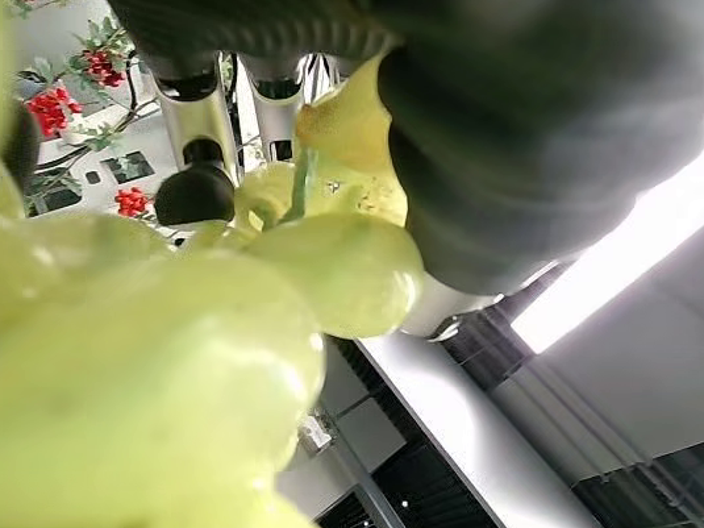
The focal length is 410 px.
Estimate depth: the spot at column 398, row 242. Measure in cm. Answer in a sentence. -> The camera sees the spot at column 398, row 242 at a depth of 9.1 cm.
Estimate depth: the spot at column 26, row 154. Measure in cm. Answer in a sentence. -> The camera sees the spot at column 26, row 154 at a depth of 8.8 cm.
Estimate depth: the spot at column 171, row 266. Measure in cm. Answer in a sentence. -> The camera sees the spot at column 171, row 266 at a depth of 7.8 cm.
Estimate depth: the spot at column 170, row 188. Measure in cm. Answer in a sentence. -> The camera sees the spot at column 170, row 188 at a depth of 13.6 cm.
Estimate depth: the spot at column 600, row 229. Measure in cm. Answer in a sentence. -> The camera sees the spot at column 600, row 229 at a depth of 7.3 cm.
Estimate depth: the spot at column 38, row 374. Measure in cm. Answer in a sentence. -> The camera sees the spot at column 38, row 374 at a depth of 6.0 cm.
